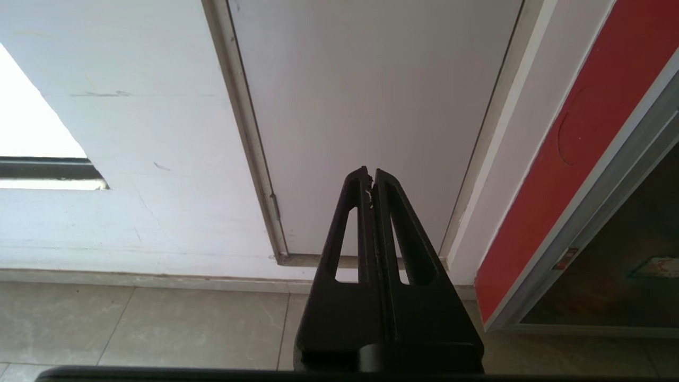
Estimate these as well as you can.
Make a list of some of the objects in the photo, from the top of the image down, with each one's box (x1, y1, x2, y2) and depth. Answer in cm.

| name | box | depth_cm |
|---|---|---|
| white door panel | [230, 0, 520, 253] | 71.4 |
| window | [0, 44, 108, 190] | 95.4 |

